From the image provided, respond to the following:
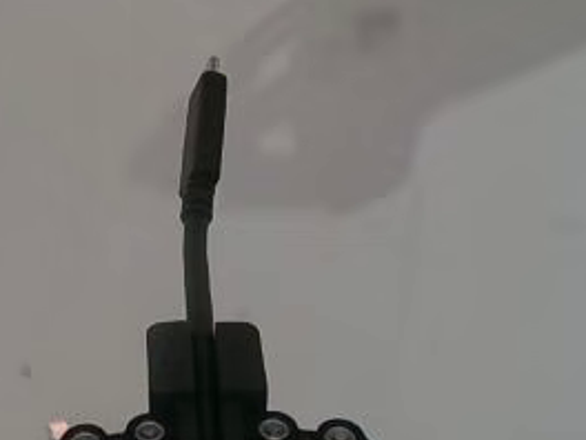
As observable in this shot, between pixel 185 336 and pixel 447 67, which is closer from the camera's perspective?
pixel 185 336

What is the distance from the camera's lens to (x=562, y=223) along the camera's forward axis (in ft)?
0.844

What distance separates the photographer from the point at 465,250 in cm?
26.9

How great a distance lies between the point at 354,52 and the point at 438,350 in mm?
116

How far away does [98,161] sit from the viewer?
1.296 ft

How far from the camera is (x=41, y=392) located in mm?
348

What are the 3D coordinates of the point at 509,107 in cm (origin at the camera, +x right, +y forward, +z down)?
(6.5, 28.0, -3.4)

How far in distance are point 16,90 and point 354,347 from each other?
266mm

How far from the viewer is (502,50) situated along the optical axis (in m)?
0.290

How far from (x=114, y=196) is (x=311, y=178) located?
0.109 metres

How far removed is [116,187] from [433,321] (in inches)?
6.74

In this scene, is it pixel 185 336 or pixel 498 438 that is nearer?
pixel 185 336

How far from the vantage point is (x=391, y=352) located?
0.270 metres

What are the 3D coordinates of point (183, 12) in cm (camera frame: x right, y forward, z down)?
(-5.1, 39.8, -9.5)

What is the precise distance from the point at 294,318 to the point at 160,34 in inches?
6.81

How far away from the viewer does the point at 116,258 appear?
35.9 cm

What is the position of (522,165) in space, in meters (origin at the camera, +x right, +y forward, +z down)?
(0.067, 0.270, -0.016)

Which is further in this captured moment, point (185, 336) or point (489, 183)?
point (489, 183)

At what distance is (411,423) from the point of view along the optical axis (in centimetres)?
25.8

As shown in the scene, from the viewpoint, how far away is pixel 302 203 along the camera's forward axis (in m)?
0.308

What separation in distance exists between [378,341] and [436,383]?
24mm
